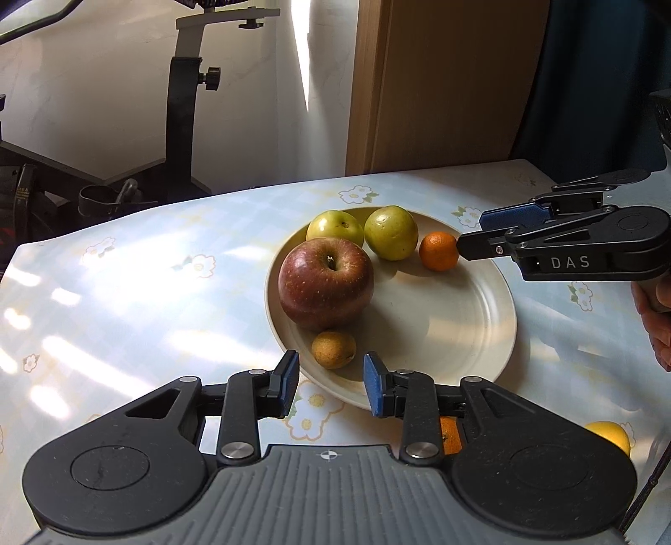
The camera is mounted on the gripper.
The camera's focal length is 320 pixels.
How wide does the hand have to open to take the red apple at (325, 286)?
Answer: I'd put it at 6.2 cm.
Looking at the yellow-green fruit at (390, 229), how wide is it?
Answer: I'd say 4.6 cm.
distance from the green apple at (339, 224) to the yellow-green fruit at (390, 229)?
Answer: 4.3 cm
Tell me the distance from the viewpoint to the red apple at (325, 286).
Answer: Roughly 19.0 cm from the viewpoint.
What distance separates the beige plate at (448, 326) from the camera?
Answer: Roughly 23.8 cm from the viewpoint.
